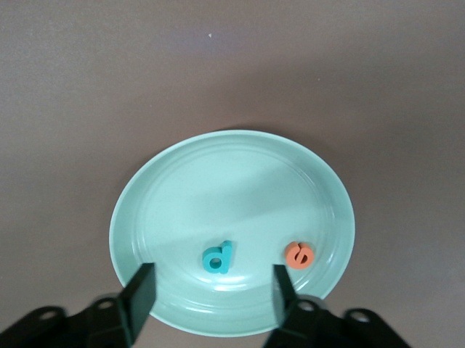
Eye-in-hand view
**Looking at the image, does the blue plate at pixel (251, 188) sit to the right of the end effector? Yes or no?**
yes

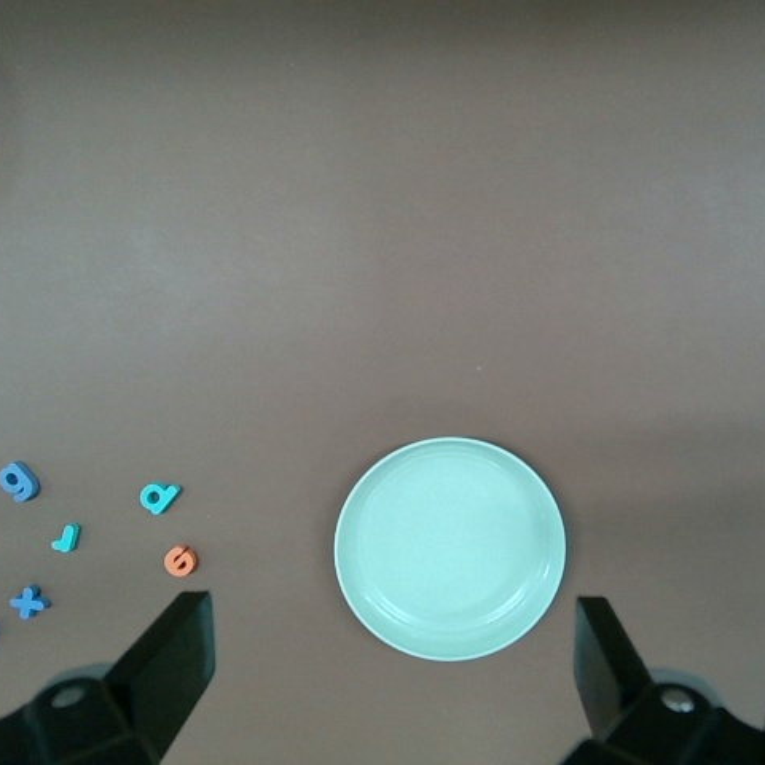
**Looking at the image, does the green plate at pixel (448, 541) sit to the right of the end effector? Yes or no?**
yes

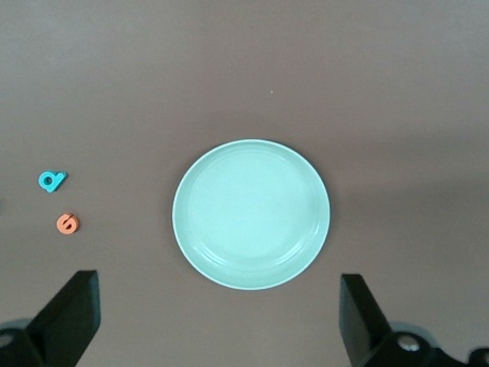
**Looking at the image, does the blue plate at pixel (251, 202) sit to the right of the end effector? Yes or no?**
yes

